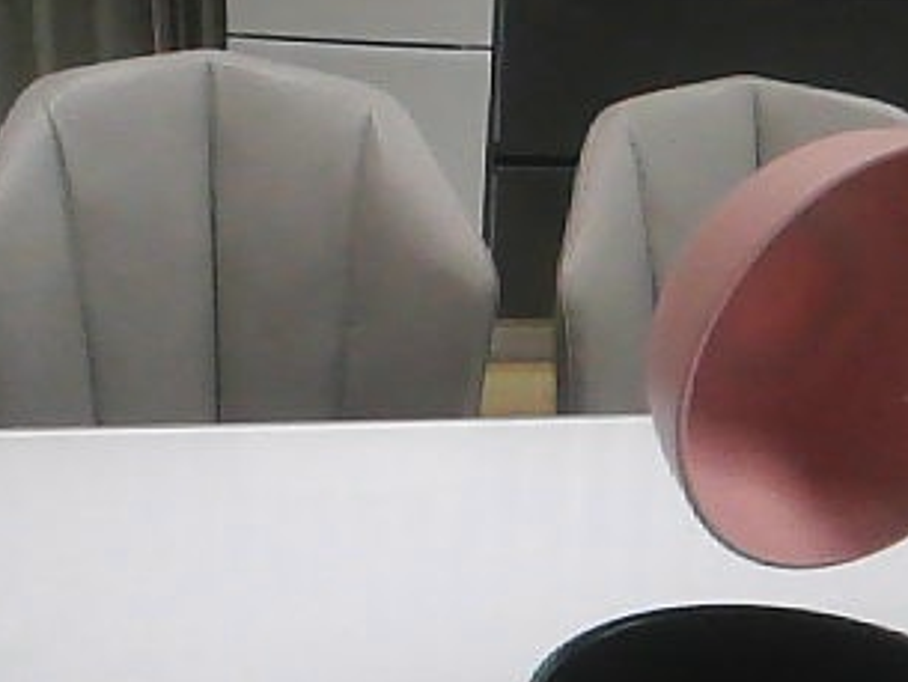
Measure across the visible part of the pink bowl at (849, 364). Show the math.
True size ≈ 12.5 cm
Opposite edges: (837, 136), (870, 552)
Size in pixels = √((870 − 837)² + (552 − 136)²) = 417 px
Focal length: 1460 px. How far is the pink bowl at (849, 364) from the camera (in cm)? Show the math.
Distance from the camera = focal length × true size ÷ size in pixels = 1460 × 12.5 ÷ 417 = 43.8 cm
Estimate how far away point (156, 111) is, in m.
1.335
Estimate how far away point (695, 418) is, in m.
0.436
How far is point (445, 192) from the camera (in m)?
1.347
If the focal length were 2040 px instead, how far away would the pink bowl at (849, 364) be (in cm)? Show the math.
Distance from the camera = focal length × true size ÷ size in pixels = 2040 × 12.5 ÷ 417 = 61.2 cm
